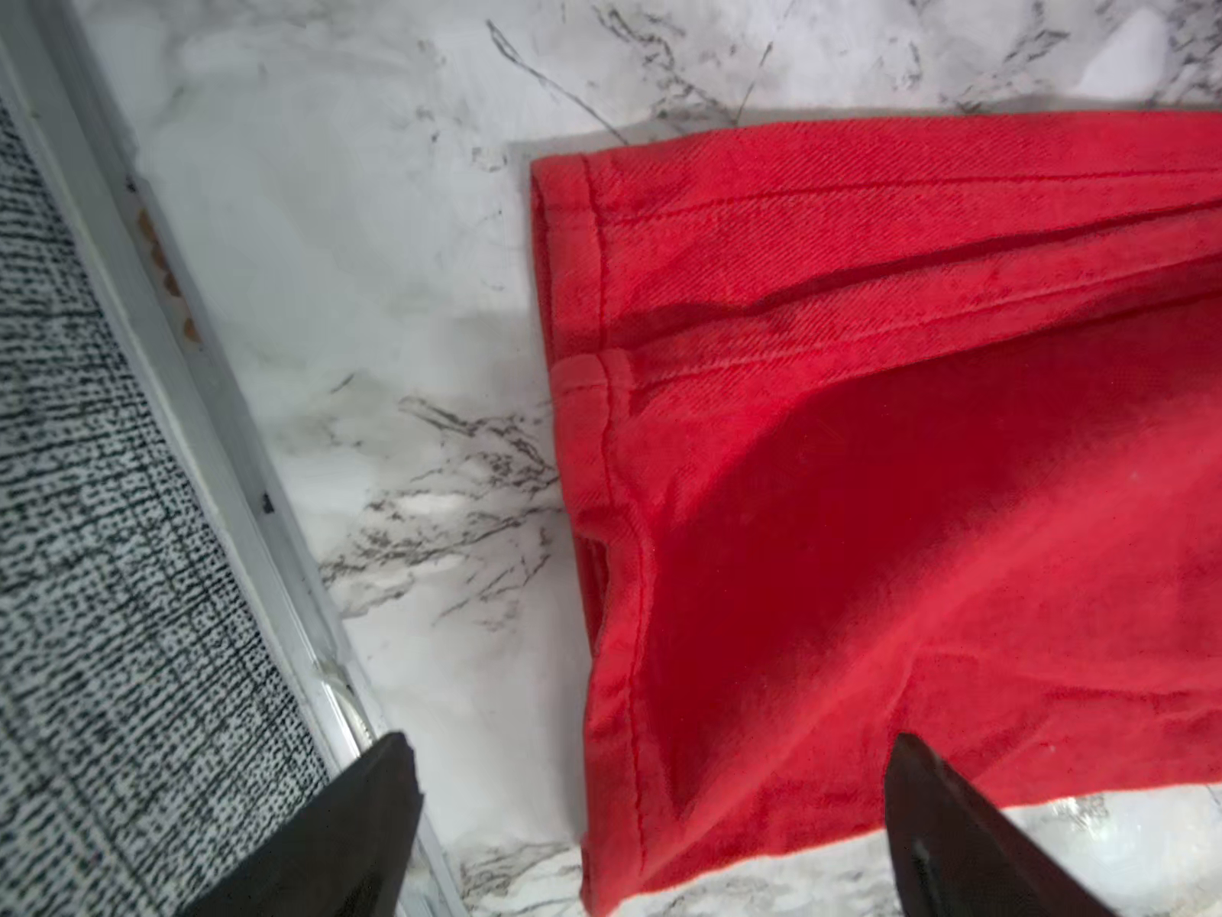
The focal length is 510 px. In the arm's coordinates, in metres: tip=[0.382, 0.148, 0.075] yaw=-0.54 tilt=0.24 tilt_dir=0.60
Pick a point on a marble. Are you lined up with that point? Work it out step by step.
Marble: at (336, 131)
Going straight down, the gripper lands at: (625, 640)
Offset right in the picture ≈ -0.066 m
Offset up in the picture ≈ 0.116 m
Picture right, in the arm's axes = (cos(yaw), sin(yaw)) = (cos(-0.54), sin(-0.54)) = (0.858, -0.514)
Picture up, in the arm's axes = (-sin(yaw), cos(yaw)) = (0.514, 0.858)
Move = offset right × picture right + offset up × picture up = -0.066 × (0.858, -0.514) + 0.116 × (0.514, 0.858) = (0.003, 0.133) m
New position = tip + move = (0.382, 0.148) + (0.003, 0.133) = (0.385, 0.281) m
Distance to move = √(0.003² + 0.133²) = 0.133 m
Lined up (within 0.02 m)? 0.133 ≥ 0.02, so no
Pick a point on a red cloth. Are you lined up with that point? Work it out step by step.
Red cloth: at (957, 367)
Going straight down, the gripper lands at: (625, 640)
Offset right in the picture ≈ 0.097 m
Offset up in the picture ≈ 0.062 m
Picture right, in the arm's axes = (cos(yaw), sin(yaw)) = (cos(-0.54), sin(-0.54)) = (0.858, -0.514)
Picture up, in the arm's axes = (-sin(yaw), cos(yaw)) = (0.514, 0.858)
Move = offset right × picture right + offset up × picture up = 0.097 × (0.858, -0.514) + 0.062 × (0.514, 0.858) = (0.115, 0.003) m
New position = tip + move = (0.382, 0.148) + (0.115, 0.003) = (0.497, 0.151) m
Distance to move = √(0.115² + 0.003²) = 0.115 m
Lined up (within 0.02 m)? 0.115 ≥ 0.02, so no
